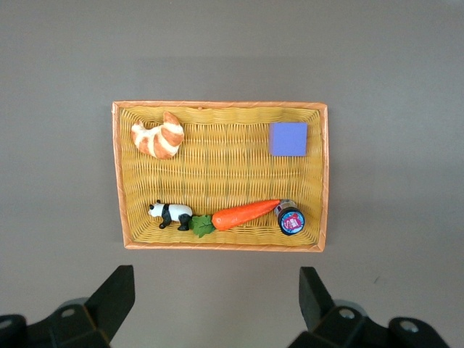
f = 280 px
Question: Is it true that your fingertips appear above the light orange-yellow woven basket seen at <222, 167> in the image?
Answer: No.

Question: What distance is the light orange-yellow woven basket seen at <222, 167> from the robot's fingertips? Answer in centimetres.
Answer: Estimated at 43.0 centimetres.

